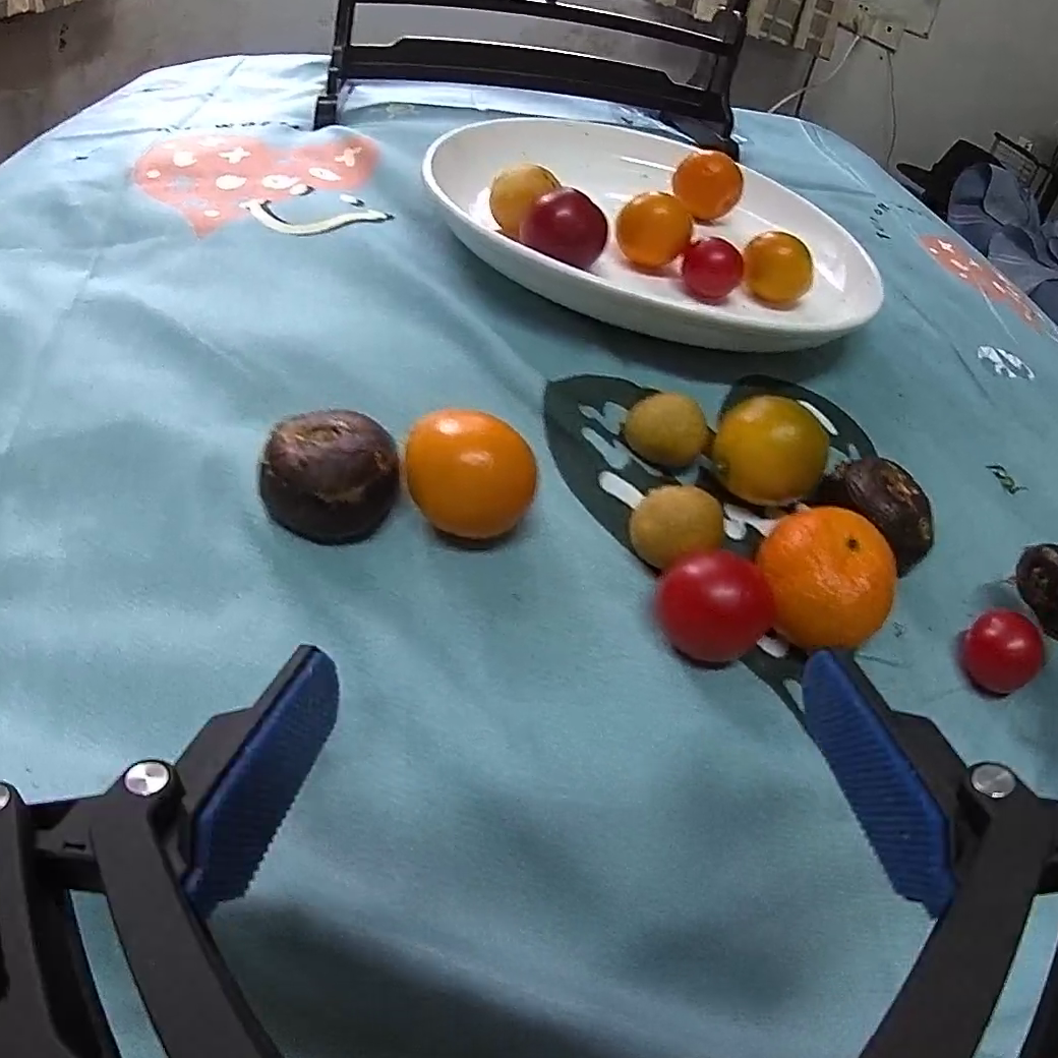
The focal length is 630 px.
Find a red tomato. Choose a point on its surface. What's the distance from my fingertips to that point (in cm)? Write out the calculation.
Where the fingertips would meet: at (567, 639), depth ~ 13.1 cm
Red tomato: at (712, 604), depth ~ 15.4 cm
Forward = object depth - fingertip depth = 15.4 - 13.1 = 2.3 cm
Right of the fingertips ~ 3.7 cm
Down from the fingertips ~ -0.2 cm
Distance = sqrt(forward**2 + right**2 + down**2) = sqrt(2.3**2 + 3.7**2 + (-0.2)**2) = 4.4 cm
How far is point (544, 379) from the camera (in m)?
0.226
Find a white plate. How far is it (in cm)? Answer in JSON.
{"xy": [610, 164], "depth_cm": 39.4}
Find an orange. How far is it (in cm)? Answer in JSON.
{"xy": [825, 563], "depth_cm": 16.2}
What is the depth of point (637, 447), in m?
0.211
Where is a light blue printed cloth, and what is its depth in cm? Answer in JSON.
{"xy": [566, 893], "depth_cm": 11.5}
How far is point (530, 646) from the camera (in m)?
0.159
